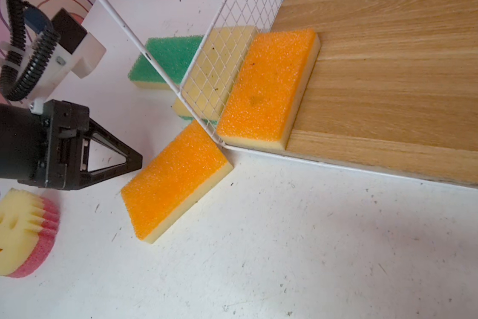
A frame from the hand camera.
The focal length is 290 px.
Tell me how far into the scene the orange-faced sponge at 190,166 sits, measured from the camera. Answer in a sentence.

I'd estimate 293mm.

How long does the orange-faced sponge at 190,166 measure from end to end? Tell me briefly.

Roughly 115mm at its longest.

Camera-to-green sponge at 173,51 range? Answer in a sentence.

The camera is 381mm from the green sponge at 173,51.

